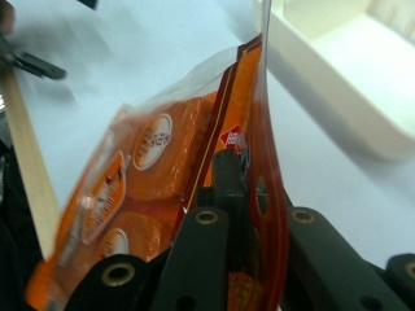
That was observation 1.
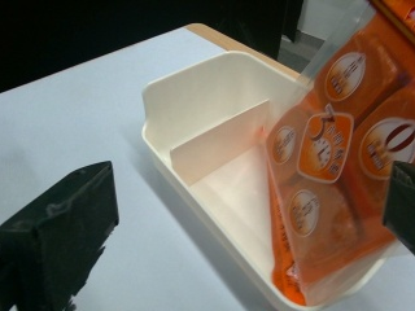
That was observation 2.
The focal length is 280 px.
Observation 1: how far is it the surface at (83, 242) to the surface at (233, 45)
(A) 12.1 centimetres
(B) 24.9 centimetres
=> (B)
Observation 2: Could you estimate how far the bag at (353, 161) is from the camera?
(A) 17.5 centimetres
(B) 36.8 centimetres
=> (A)
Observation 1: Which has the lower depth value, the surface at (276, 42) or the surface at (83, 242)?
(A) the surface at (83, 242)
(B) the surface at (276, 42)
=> (A)
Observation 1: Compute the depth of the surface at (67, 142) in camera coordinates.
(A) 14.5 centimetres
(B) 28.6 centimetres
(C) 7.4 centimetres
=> (B)
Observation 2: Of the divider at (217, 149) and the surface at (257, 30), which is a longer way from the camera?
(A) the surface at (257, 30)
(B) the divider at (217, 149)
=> (A)
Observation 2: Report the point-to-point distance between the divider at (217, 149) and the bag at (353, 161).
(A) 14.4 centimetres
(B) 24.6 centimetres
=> (A)
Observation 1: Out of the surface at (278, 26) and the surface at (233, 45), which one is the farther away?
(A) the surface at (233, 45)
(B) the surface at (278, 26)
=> (A)
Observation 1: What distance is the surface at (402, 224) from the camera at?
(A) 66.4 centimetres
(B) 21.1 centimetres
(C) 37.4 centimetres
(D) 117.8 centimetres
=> (B)
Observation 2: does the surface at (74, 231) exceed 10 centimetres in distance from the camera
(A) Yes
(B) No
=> (B)
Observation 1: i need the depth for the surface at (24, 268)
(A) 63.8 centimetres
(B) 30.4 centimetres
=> (B)
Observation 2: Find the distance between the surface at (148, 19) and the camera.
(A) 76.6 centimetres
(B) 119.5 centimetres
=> (B)
